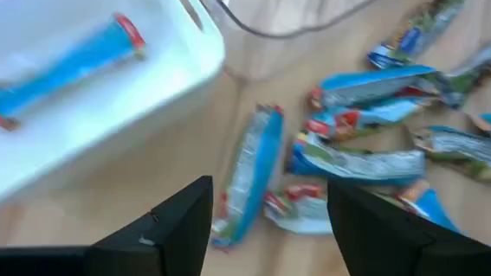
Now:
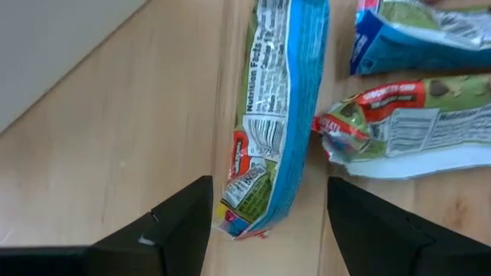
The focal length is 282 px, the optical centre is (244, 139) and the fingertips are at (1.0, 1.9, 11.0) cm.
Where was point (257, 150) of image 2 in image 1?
[234, 205]
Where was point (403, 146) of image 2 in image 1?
[307, 216]
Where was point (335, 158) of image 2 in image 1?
[270, 216]
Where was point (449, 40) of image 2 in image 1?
[332, 169]
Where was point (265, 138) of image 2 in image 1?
[237, 200]
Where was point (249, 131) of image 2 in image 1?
[231, 195]
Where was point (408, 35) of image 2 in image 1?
[313, 164]
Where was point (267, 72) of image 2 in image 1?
[243, 166]
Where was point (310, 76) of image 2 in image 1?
[265, 172]
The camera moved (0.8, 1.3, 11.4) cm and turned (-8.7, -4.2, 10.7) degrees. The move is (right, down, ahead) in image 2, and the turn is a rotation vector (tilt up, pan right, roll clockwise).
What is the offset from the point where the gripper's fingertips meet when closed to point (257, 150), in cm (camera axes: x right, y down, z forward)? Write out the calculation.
Match in image 1: (234, 205)
Lens distortion: small, but there's too little parallax to triangulate reliably
Estimated depth ≈ 11.5 cm
Right of the camera = (x - centre x) * depth / focal length = (257 - 244) * 11.5 / 282 = 0.5 cm
Down from the camera = (y - centre y) * depth / focal length = (150 - 139) * 11.5 / 282 = 0.4 cm
Offset = (right, down, depth) - fingertips = (0.5, 0.4, 11.5) - (1.0, 1.9, 11.0) = (-0.5, -1.5, 0.5) cm
Would the fingertips close on that exact spot? maybe
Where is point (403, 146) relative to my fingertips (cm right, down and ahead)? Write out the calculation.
Match in image 1: (307, 216)
Lens distortion: small
Without the rotation = (307, 216) rotated by (8.7, 4.2, -10.7) degrees = (336, 158)
Disparity in x = 336 - 403 = -67 px
Pixels from centre = 336 - 244 = 92 px
Depth = (focal length * move right - pixels from centre * move ahead) / disparity = (282 * 0.8 - 92 * 11.4) / (-67) = (225.6 - 1048.8) / (-67) = -823.2 / (-67) = 12.3 cm
Right of the camera = (x - centre x) * depth / focal length = (403 - 244) * 12.3 / 282 = 6.9 cm
Down from the camera = (y - centre y) * depth / focal length = (146 - 139) * 12.3 / 282 = 0.3 cm
Offset = (right, down, depth) - fingertips = (6.9, 0.3, 12.3) - (1.0, 1.9, 11.0) = (5.9, -1.6, 1.3) cm
Would the fingertips close on that exact spot? no
